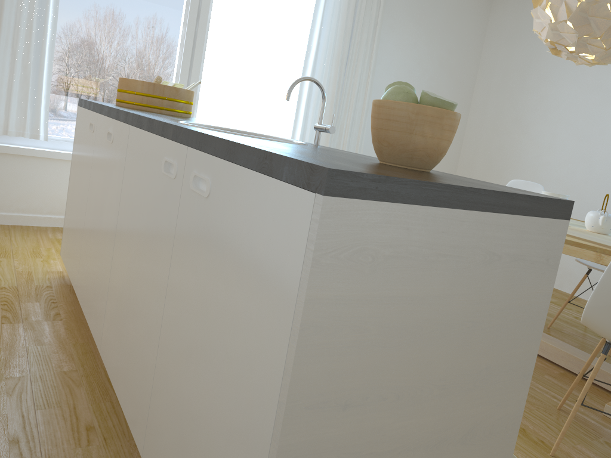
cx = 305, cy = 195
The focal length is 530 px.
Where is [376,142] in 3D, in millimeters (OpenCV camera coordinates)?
(163, -121, 1205)

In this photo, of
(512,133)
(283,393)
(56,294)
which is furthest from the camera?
(512,133)

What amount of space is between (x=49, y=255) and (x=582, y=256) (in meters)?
2.84

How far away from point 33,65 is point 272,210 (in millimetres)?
3249

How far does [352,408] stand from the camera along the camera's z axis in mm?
858

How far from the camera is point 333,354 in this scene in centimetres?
81

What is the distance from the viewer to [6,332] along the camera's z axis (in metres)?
2.10

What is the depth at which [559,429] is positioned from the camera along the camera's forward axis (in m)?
2.11

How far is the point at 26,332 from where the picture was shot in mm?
2130

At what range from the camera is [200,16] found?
4.07 m

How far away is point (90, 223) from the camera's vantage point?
2188 millimetres

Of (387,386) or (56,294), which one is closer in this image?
(387,386)

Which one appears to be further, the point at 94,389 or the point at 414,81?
the point at 414,81

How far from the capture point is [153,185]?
4.80ft

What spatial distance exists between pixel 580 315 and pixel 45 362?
11.8ft

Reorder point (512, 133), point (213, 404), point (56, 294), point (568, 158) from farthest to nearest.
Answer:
point (512, 133)
point (568, 158)
point (56, 294)
point (213, 404)

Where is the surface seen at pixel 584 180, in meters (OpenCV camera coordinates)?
(2.39, -0.13, 4.53)

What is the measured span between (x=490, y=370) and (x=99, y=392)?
4.42 ft

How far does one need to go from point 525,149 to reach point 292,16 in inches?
99.1

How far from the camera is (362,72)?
4793mm

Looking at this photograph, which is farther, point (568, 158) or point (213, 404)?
point (568, 158)

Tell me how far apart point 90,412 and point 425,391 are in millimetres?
1208

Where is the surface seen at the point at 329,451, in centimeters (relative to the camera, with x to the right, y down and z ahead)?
(4, 41, 85)
